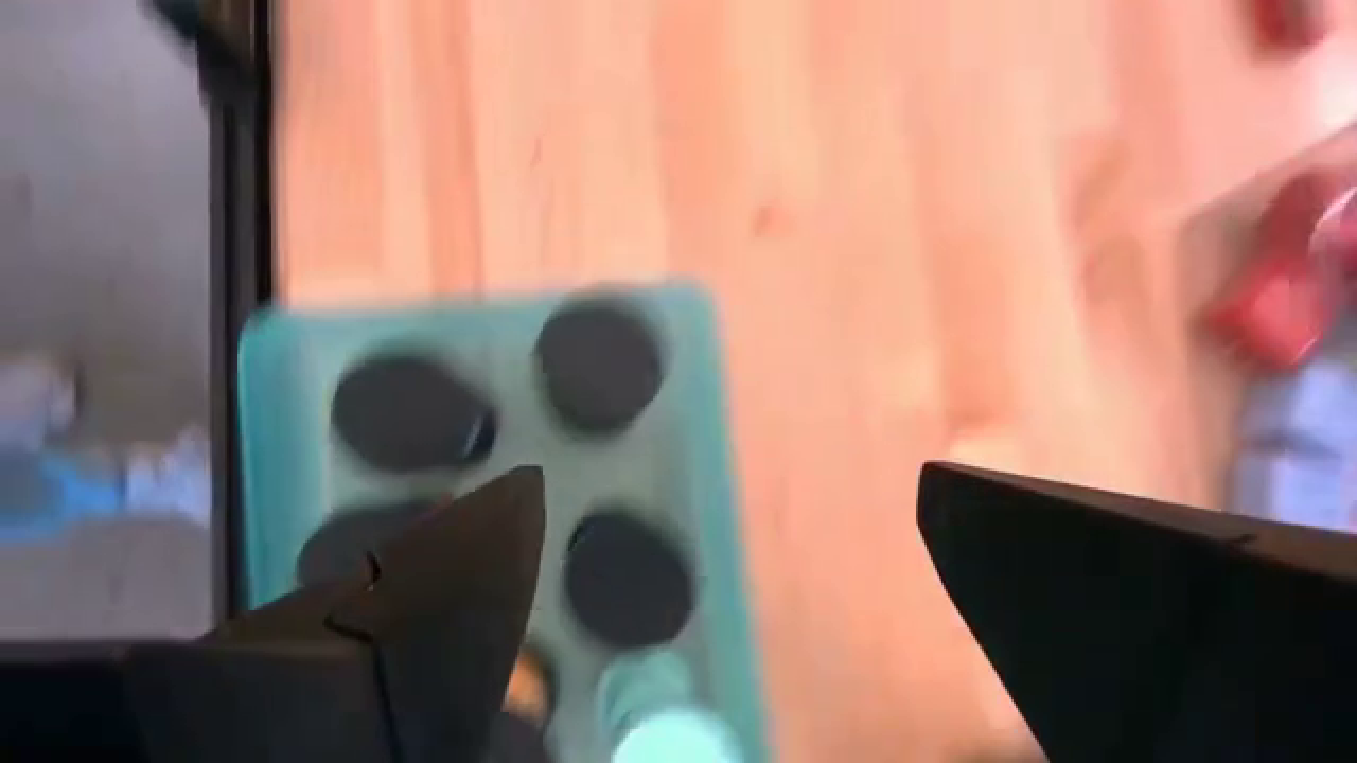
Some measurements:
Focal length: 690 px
How much is the width of the dark round-topped cylinder at pixel (412, 416)? [cm] Round it.
Answer:
5
Tell me the distance between the camera and the dark round-topped cylinder at pixel (412, 416). [cm] Round it.
Answer:
23
